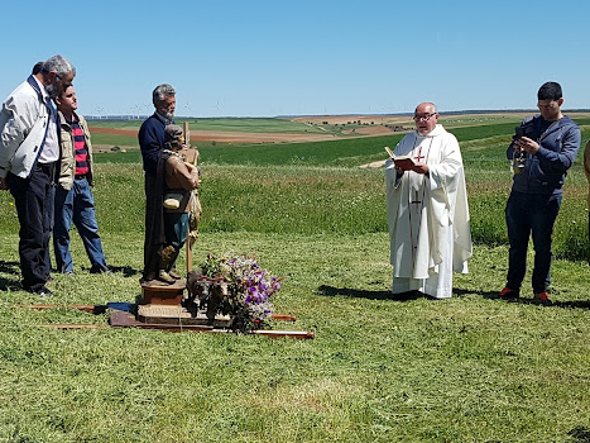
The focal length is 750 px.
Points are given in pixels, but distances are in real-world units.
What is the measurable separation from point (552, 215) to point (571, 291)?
4.59 ft

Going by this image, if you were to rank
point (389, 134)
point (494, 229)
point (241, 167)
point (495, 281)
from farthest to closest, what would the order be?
point (389, 134) > point (241, 167) > point (494, 229) > point (495, 281)

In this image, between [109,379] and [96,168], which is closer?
[109,379]

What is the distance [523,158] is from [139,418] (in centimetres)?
572

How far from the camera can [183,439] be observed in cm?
436

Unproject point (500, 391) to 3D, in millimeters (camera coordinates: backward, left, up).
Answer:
(-5493, -1482, -1223)

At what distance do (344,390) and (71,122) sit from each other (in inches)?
217

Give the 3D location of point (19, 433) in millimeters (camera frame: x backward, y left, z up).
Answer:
(-4213, 1546, -1187)

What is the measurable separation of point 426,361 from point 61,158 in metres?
5.07

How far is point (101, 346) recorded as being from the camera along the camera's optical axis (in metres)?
5.96

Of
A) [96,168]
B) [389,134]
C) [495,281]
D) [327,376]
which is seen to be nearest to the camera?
[327,376]

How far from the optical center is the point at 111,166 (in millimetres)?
26240

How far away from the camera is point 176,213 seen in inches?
269

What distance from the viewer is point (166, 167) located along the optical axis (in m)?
6.72

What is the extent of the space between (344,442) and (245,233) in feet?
31.7

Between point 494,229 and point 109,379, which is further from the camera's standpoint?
point 494,229

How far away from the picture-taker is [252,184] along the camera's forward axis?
1921cm

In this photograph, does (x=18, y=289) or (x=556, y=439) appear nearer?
(x=556, y=439)

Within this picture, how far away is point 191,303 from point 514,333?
3.05 meters

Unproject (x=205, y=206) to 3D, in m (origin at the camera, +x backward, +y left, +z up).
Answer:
(-16.17, 1.93, 0.31)

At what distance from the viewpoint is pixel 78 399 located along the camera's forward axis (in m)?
4.85

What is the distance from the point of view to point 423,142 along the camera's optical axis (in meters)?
8.85

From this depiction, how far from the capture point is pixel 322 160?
47328mm
